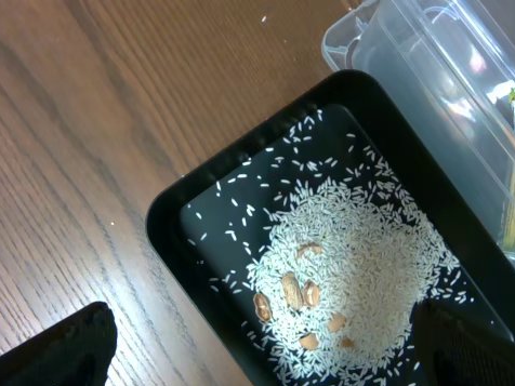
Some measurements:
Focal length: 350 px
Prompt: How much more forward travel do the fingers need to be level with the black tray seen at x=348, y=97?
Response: 20.4 cm

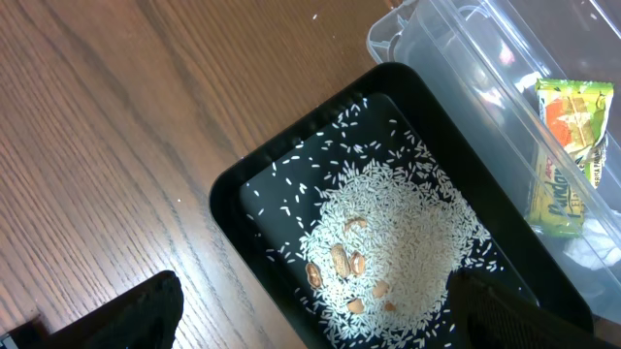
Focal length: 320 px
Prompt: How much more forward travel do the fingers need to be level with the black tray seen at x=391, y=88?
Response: 20.4 cm

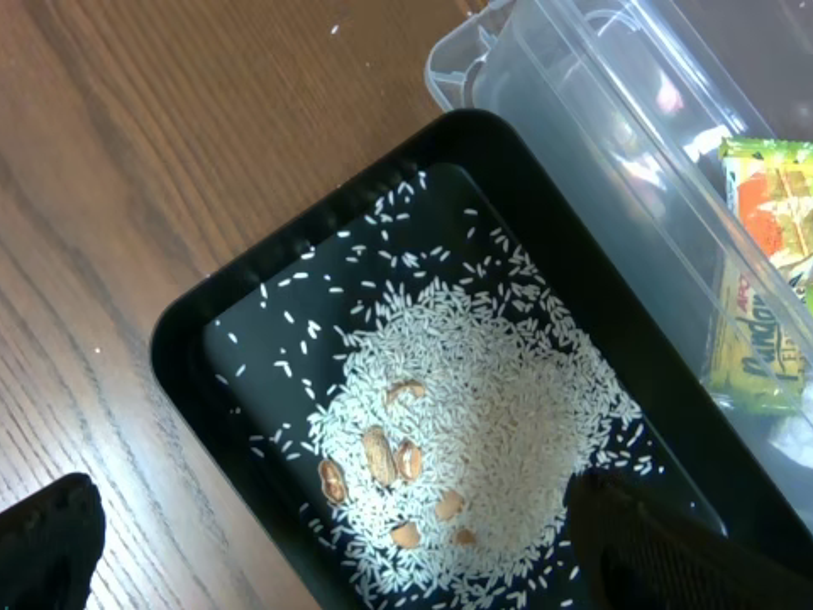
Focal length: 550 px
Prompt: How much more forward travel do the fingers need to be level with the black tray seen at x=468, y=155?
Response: 20.4 cm

